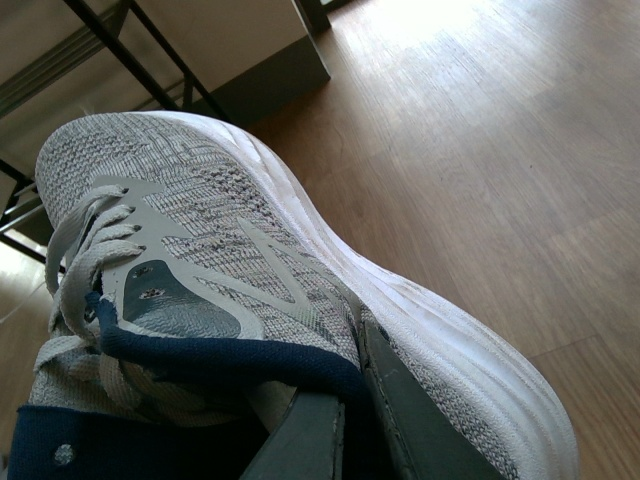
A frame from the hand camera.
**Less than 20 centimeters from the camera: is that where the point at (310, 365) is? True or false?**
true

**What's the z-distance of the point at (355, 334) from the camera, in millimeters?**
around 85 millimeters

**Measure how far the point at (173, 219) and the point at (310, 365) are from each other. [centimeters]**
around 7.2 centimeters

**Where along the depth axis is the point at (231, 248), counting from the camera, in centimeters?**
around 10.8 centimeters

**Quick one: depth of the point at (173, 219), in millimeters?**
around 120 millimeters

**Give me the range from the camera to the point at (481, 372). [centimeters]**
around 11.6 centimeters

